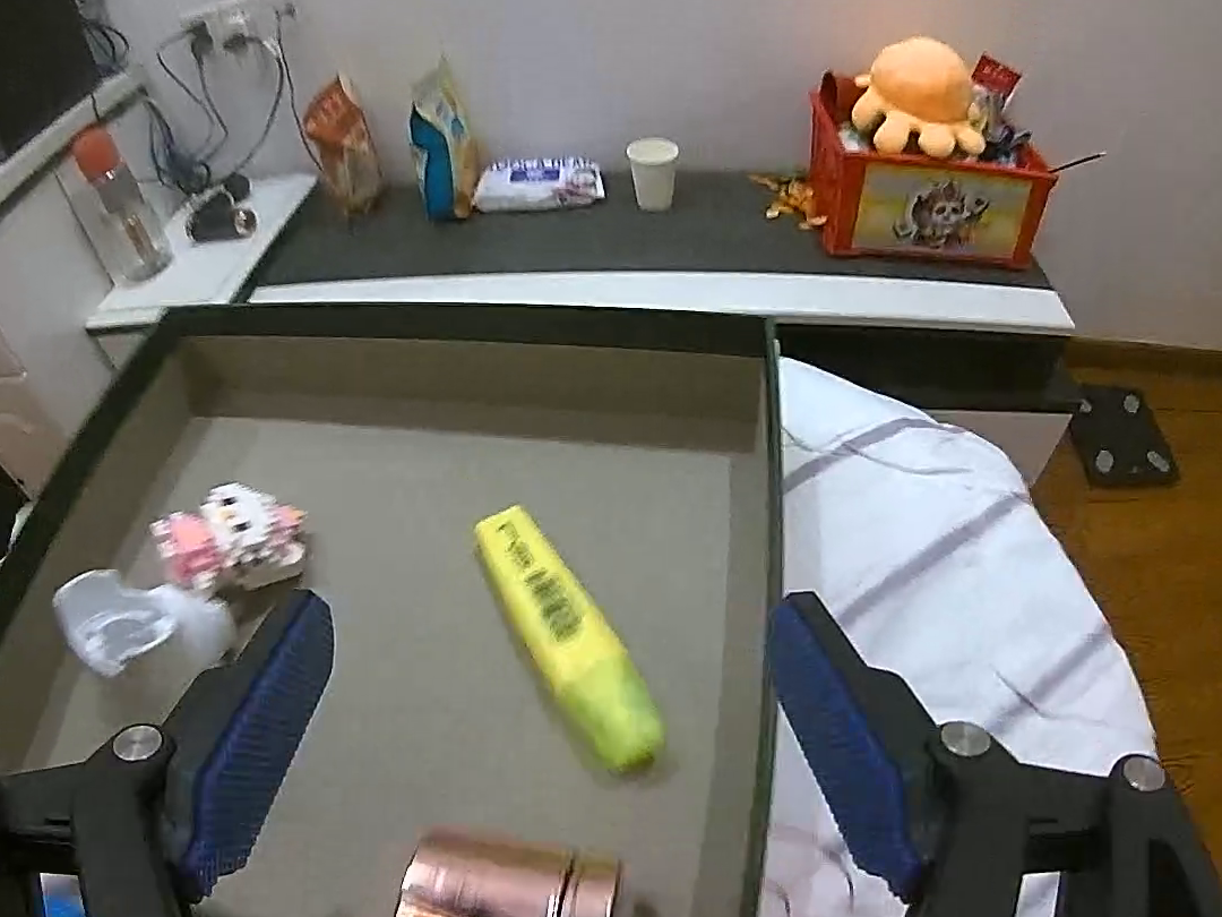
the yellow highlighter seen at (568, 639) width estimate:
0.027 m
